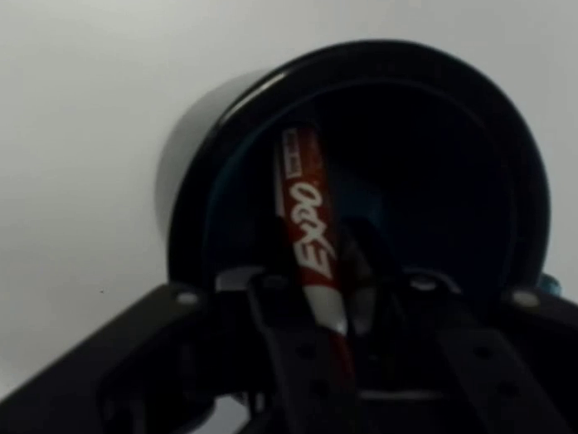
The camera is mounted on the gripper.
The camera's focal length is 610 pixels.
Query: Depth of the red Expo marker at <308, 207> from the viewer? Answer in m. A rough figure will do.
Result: About 0.17m.
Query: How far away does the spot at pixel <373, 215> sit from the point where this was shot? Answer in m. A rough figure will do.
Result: About 0.24m.
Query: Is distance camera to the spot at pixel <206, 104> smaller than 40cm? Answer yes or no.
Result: Yes.
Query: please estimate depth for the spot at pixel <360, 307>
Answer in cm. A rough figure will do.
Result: About 15cm.
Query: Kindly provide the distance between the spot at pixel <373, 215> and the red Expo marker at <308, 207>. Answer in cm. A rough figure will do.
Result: About 7cm.
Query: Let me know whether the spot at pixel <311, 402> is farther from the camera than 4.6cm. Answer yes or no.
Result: Yes.
